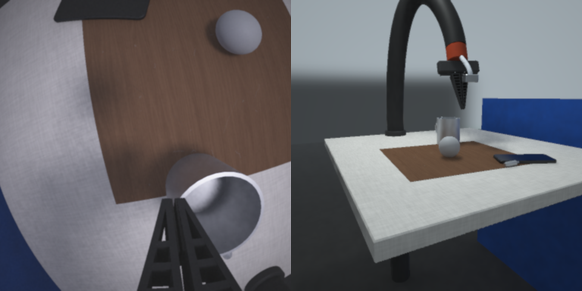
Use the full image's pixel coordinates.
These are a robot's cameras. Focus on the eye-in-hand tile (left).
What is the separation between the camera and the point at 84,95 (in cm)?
20.2

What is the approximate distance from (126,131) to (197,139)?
84 mm

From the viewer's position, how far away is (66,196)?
0.219 meters

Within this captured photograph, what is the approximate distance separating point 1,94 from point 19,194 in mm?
170

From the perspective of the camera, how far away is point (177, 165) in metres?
0.186

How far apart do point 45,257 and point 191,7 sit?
1.564 feet

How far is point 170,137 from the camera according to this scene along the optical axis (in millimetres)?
199

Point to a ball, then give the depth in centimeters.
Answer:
(238, 32), 13.2 centimeters

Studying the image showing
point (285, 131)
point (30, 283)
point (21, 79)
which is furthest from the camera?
point (30, 283)

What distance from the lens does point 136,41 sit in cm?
18.9

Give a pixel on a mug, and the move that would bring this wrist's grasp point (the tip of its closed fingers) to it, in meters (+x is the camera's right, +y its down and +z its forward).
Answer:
[218,199], offset (0.078, 0.038, 0.115)

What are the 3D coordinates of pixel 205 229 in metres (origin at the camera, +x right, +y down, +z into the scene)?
(0.063, 0.090, 0.162)

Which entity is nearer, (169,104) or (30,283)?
(169,104)

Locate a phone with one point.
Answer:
(101, 10)

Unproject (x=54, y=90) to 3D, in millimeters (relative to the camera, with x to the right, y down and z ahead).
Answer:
(-124, -74, 204)

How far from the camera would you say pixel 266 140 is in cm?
19.0

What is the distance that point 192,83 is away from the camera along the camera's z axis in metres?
0.190

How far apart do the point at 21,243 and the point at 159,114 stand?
42.8cm

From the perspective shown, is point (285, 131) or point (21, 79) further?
point (21, 79)

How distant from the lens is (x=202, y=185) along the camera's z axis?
0.651 ft
